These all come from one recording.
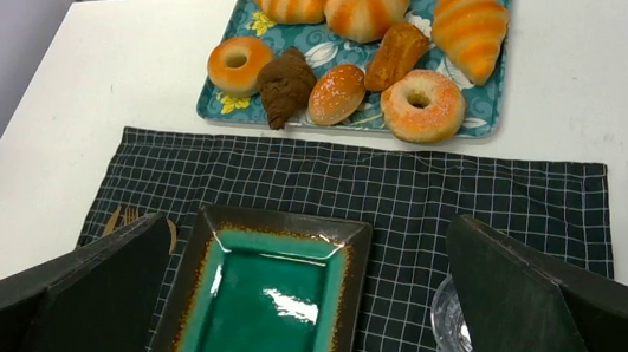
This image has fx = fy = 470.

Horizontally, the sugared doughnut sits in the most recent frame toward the right.
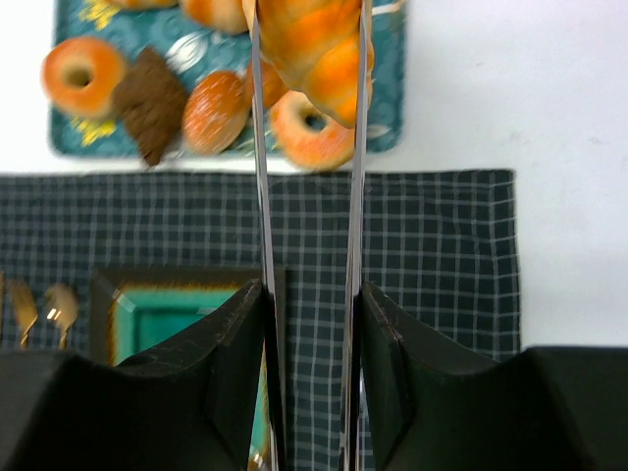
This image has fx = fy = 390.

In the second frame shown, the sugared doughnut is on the left.
